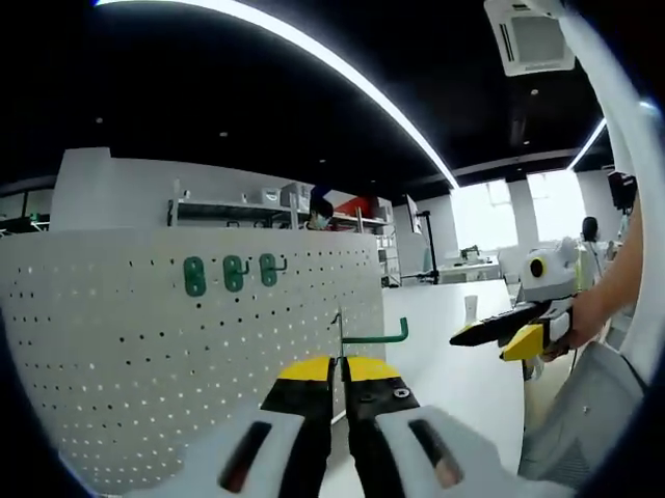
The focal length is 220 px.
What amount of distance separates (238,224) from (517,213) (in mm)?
6199

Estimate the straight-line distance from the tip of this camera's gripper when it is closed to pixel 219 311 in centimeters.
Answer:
17.1

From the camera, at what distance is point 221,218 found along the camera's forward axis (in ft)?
8.40

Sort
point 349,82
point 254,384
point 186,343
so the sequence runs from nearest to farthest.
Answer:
point 186,343 → point 254,384 → point 349,82

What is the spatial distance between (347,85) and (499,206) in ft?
15.92

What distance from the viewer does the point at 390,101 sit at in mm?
1865

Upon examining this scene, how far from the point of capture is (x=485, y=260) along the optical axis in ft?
10.33

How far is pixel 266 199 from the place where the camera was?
2589mm

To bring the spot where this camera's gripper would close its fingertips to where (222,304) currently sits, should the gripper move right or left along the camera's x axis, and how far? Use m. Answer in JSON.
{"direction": "left", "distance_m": 0.131}

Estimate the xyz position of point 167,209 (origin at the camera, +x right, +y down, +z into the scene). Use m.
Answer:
(-1.980, -0.531, 2.002)

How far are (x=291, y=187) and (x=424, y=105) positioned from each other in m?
2.24

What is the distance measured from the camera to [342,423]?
0.33m

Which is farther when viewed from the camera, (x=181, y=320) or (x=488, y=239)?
(x=488, y=239)

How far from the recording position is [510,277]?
4.14 m

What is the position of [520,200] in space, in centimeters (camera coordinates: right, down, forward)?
(480.0, -139.0, 410.6)

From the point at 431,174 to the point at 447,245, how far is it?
1791 millimetres

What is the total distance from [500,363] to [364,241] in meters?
0.49

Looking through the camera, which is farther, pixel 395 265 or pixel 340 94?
pixel 395 265

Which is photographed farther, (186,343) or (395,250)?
(395,250)

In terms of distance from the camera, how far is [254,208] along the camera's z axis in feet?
8.16

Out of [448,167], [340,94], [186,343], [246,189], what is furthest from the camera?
[448,167]

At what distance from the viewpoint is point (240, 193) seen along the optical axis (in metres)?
2.82

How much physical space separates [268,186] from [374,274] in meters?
3.14

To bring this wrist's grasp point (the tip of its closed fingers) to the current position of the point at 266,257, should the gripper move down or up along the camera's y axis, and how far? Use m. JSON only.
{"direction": "up", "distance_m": 0.045}

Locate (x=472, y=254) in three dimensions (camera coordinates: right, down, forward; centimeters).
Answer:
(247.4, 1.2, 344.7)

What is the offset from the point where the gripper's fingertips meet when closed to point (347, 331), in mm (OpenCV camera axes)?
(25, 96, 275)

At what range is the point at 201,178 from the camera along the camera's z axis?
236.0 cm
